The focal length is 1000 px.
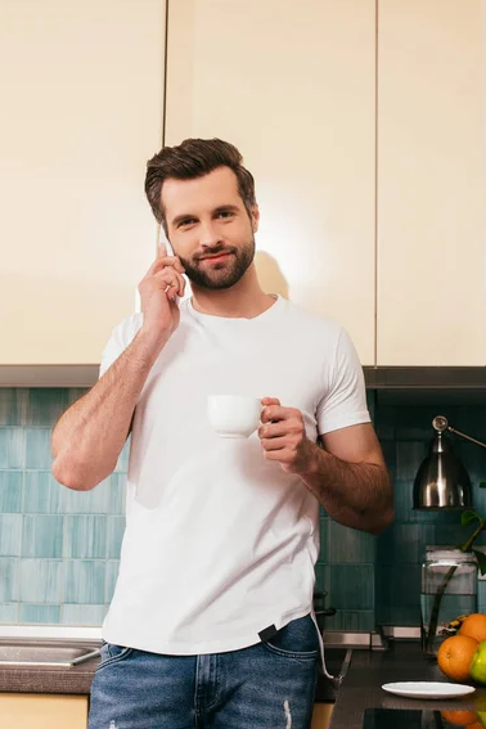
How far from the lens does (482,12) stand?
1.84 meters

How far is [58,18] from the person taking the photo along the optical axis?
2.13 meters

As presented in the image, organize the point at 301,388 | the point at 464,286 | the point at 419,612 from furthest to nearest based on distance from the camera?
the point at 419,612, the point at 464,286, the point at 301,388

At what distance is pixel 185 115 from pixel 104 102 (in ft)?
0.57

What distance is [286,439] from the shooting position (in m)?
1.46

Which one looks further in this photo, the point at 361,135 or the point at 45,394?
the point at 45,394

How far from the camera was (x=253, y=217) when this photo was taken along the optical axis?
1.81 meters

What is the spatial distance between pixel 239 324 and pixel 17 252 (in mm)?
611

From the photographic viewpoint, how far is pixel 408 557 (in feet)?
7.73

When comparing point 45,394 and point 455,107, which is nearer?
point 455,107

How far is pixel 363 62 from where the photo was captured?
2055 millimetres

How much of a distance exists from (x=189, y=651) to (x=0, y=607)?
1.08 meters

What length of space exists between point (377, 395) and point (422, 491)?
241 millimetres

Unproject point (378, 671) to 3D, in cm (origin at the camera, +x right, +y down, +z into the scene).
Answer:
(25, 56, 183)

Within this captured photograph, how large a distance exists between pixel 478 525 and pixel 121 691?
114 centimetres

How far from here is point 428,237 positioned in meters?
1.99

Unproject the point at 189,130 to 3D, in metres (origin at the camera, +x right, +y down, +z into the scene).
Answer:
(-0.11, -0.48, 2.06)

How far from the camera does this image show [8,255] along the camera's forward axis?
2.07 meters

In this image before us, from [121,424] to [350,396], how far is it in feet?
1.28

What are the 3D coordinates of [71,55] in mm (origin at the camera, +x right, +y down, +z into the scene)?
(-362, -650, 2113)

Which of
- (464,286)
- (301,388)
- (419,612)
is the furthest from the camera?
(419,612)

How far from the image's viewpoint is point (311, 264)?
201 cm

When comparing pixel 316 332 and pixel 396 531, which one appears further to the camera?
pixel 396 531
